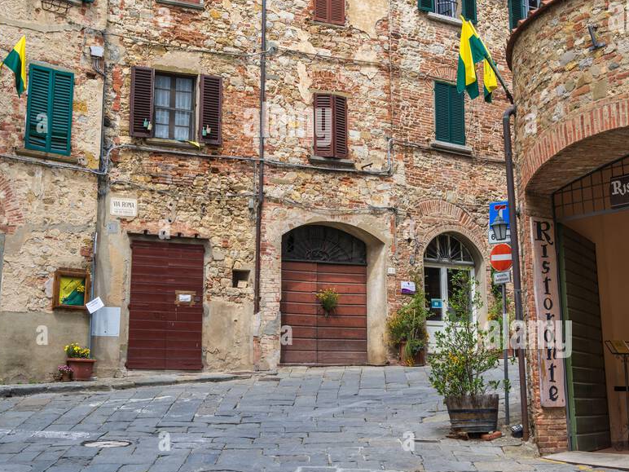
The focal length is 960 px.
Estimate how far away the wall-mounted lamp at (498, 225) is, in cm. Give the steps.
Edges: (498, 211), (503, 242)
Physical size ≈ 36.1 cm
Size in pixels = √((503 - 498)² + (242 - 211)²) = 31 px
Depth = focal length × physical size / size in pixels = 960 × 36.1 / 31 = 1117.9 cm
